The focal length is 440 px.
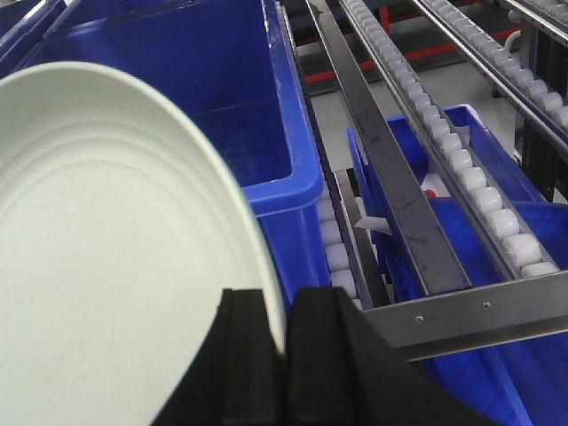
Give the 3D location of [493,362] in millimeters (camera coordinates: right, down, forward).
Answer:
(300, 239, 641)

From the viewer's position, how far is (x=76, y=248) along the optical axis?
0.181 m

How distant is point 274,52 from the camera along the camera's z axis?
430 millimetres

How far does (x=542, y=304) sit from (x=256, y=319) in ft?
1.210

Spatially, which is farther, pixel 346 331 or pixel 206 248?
pixel 206 248

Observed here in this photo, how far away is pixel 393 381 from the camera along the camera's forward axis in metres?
0.075

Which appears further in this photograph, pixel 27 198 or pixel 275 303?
pixel 27 198

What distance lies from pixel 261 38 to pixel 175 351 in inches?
22.72

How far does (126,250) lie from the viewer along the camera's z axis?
0.565 ft

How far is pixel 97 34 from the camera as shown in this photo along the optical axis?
0.635m

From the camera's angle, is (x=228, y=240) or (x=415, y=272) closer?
(x=228, y=240)

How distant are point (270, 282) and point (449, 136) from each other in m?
0.498

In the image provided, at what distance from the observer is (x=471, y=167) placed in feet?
1.673

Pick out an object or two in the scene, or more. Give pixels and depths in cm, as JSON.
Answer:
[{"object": "blue bin", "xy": [212, 98], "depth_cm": 71.4}, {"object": "steel bar", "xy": [390, 186], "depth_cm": 46.7}, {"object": "green plate", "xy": [107, 267], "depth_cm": 17.5}]

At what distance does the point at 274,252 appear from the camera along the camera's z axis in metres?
0.310

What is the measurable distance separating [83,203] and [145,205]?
3.1cm

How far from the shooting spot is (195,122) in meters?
0.710

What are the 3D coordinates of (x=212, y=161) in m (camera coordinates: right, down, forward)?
(-0.020, -0.010, 0.117)
